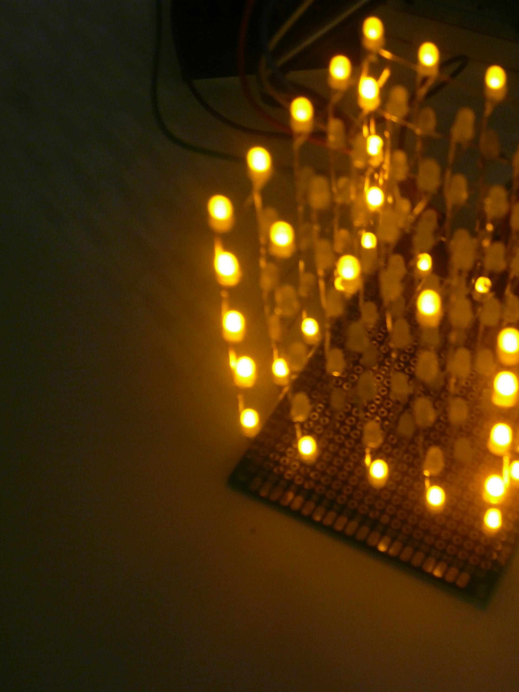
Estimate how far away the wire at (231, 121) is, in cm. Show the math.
Edges: (184, 79), (284, 138)
True size ≈ 2.9 cm
Size in pixels = sqrt((284 - 184)^2 + (138 - 79)^2) = 116 px
Focal length ≈ 1460 px
Distance from the camera = focal length * true size / size in pixels = 1460 * 2.9 / 116 = 36.5 cm
